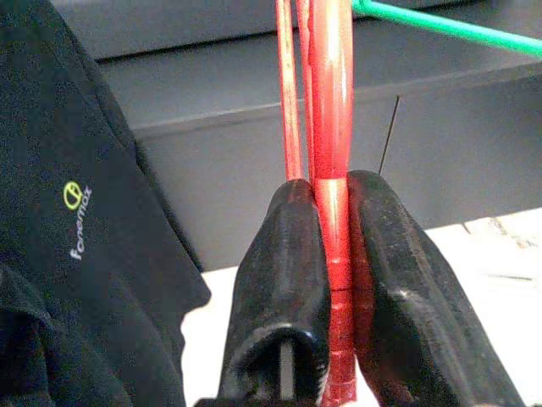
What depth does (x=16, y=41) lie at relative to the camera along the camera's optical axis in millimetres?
251

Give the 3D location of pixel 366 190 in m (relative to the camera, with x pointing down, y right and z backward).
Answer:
(-0.002, 0.021, -0.078)

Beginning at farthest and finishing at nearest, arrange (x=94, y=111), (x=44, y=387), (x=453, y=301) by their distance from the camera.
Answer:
(x=94, y=111) > (x=44, y=387) > (x=453, y=301)

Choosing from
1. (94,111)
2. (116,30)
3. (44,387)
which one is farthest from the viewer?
(116,30)

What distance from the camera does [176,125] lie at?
1.229 ft

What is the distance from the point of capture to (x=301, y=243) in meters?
0.064

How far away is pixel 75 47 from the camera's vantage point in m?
0.329

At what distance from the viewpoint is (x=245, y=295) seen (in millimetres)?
60

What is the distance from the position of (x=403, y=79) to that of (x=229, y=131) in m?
0.212

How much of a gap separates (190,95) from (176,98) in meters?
0.016

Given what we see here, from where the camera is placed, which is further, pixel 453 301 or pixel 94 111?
pixel 94 111

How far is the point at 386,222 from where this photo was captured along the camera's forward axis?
67mm

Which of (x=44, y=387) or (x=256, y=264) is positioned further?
(x=44, y=387)

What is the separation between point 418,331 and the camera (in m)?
0.053

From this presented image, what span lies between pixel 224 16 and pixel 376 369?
1.555ft

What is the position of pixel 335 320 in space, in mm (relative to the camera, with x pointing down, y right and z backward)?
(26, 14, -74)

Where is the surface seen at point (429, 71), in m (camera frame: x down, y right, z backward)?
(-0.152, 0.187, -0.406)

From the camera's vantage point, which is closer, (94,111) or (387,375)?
(387,375)

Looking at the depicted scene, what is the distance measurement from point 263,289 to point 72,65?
34.6 cm

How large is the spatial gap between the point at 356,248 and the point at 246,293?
0.025 meters

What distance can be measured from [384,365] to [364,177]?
0.137ft

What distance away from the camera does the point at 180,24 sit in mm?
442

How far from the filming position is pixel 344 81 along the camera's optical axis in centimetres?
7.4
